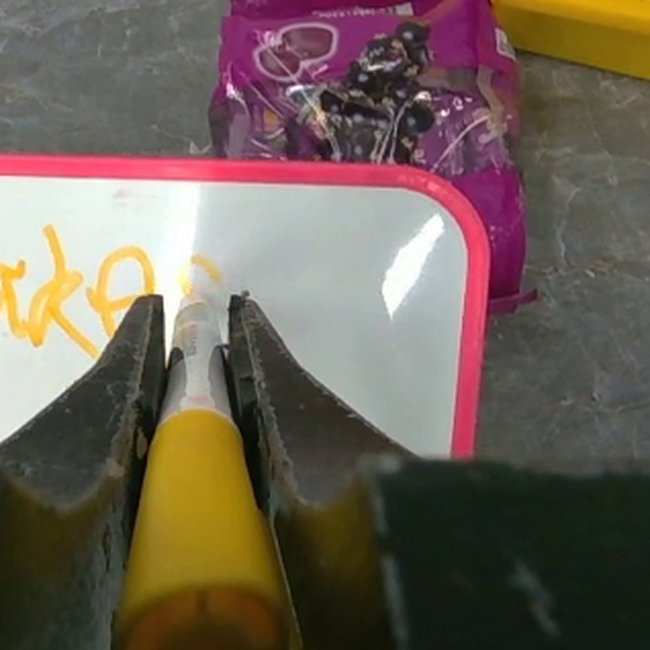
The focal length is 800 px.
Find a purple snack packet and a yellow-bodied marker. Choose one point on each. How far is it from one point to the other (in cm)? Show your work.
Purple snack packet: pixel (346, 76), depth ≈ 34.6 cm
Yellow-bodied marker: pixel (201, 630), depth ≈ 6.6 cm
Offset across the image ≈ 11.4 cm
Depth offset = 34.6 − 6.6 = 28.0 cm
Distance = √(offset across the image² + depth offset²) = √(11.4² + 28.0²) = 30.2 cm
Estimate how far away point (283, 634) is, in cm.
6.3
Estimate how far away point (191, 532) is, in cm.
7.3
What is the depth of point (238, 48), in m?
0.363
